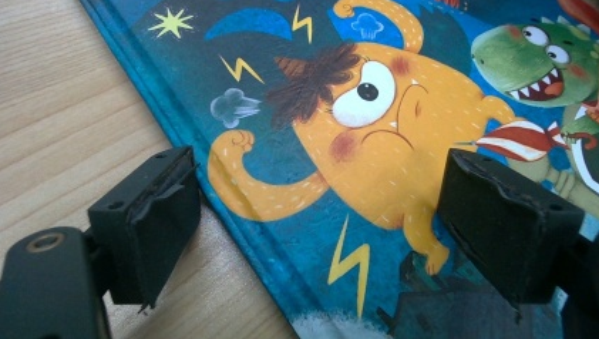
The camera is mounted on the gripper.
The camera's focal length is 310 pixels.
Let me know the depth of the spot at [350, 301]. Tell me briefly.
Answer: Measured from the camera, the spot at [350, 301] is 9.1cm away.
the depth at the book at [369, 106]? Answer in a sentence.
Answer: The camera's distance to the book at [369, 106] comes out to 11.9cm.
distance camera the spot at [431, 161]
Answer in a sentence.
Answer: The estimated depth of the spot at [431, 161] from the camera is 11.2cm.
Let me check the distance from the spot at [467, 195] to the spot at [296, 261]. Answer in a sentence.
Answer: The vector from the spot at [467, 195] to the spot at [296, 261] has a length of 5.1cm.
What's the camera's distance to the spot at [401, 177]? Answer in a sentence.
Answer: As far as I can tell, the spot at [401, 177] is 10.8cm from the camera.
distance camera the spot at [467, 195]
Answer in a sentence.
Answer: Seen from the camera, the spot at [467, 195] lies at a depth of 8.0cm.
